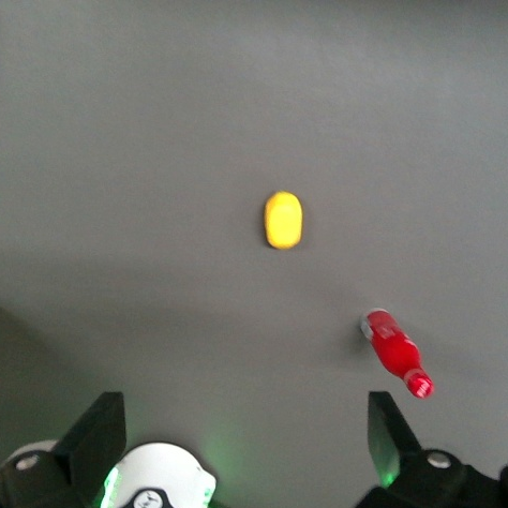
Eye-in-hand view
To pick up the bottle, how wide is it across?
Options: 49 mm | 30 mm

49 mm

